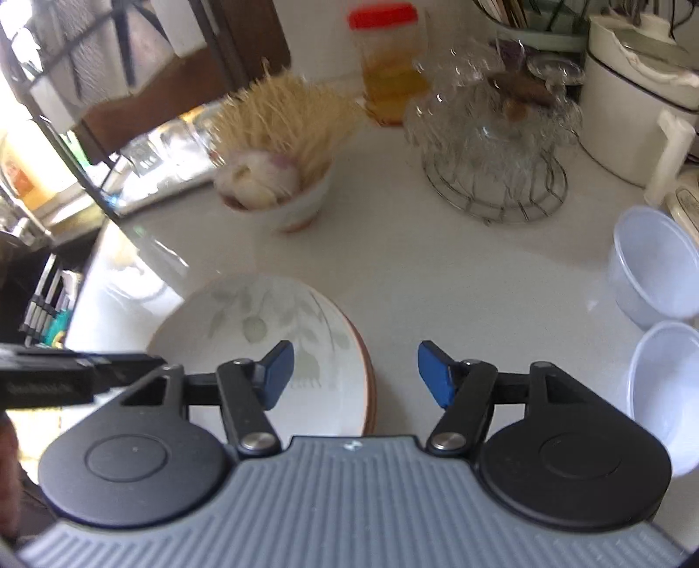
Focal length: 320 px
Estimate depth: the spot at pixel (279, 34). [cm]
The distance from the camera to the spot at pixel (279, 34) is 33 cm.
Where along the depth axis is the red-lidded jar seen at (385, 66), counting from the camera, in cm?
Looking through the camera, the red-lidded jar seen at (385, 66) is about 36 cm away.
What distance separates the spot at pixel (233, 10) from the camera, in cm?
From where the picture was taken, the spot at pixel (233, 10) is about 29 cm away.
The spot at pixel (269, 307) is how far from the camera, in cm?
The distance from the camera to the spot at pixel (269, 307) comes out to 25 cm.
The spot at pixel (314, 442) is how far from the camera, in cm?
The distance from the camera to the spot at pixel (314, 442) comes out to 5 cm.
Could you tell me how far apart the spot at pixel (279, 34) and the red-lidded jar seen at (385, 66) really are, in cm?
In the real scene, the spot at pixel (279, 34) and the red-lidded jar seen at (385, 66) are separated by 15 cm, point to point.
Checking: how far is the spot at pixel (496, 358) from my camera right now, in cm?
The distance from the camera to the spot at pixel (496, 358) is 22 cm.
